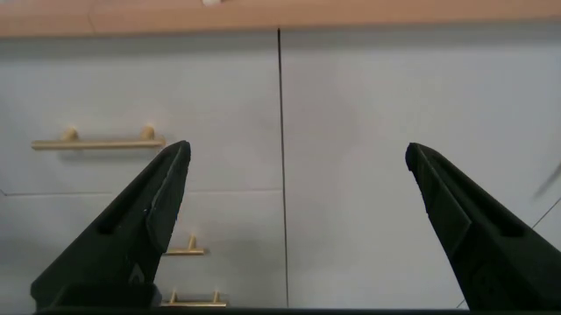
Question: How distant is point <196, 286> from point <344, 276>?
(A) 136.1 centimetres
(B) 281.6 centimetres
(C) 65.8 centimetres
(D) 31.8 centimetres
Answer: D

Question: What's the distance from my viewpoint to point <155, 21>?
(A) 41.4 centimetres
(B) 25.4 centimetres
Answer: B

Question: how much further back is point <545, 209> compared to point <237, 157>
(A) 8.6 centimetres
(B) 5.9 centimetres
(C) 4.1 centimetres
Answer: A

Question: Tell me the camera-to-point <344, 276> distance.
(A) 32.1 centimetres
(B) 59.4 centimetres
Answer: B

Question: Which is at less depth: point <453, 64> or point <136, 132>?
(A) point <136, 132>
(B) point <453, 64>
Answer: B

